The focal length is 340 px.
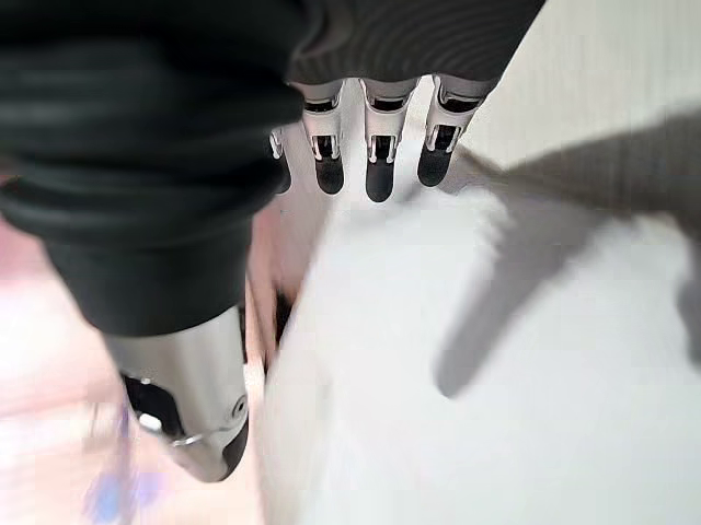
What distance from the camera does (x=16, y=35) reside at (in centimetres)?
3.5

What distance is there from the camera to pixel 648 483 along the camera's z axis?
0.420 feet

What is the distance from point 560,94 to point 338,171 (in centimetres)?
10.5

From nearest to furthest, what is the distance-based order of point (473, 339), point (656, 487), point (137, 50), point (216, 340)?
1. point (137, 50)
2. point (216, 340)
3. point (656, 487)
4. point (473, 339)

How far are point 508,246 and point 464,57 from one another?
138mm

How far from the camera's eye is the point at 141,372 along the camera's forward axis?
2.61 inches

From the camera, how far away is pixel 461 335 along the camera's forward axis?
0.20 metres

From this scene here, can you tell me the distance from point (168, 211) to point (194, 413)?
4.7cm

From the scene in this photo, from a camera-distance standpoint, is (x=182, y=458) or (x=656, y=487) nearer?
(x=182, y=458)

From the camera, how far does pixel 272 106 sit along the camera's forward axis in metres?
0.05

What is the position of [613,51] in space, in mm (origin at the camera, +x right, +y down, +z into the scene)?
(111, -90, 135)

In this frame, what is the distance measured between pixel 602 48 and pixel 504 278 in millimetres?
107

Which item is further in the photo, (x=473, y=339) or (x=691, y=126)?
(x=473, y=339)

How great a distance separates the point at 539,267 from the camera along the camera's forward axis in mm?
178

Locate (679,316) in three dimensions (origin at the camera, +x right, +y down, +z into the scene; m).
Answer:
(0.140, 0.015, 0.139)

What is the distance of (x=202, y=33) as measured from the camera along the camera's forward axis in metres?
0.04

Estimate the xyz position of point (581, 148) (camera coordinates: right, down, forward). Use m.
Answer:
(0.115, -0.061, 0.161)

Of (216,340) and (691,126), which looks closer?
(216,340)

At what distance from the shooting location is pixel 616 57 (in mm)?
136

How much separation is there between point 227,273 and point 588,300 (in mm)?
168

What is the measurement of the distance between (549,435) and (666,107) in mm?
143

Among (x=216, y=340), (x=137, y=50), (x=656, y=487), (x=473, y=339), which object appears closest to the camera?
(x=137, y=50)

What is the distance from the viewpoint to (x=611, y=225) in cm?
16.2
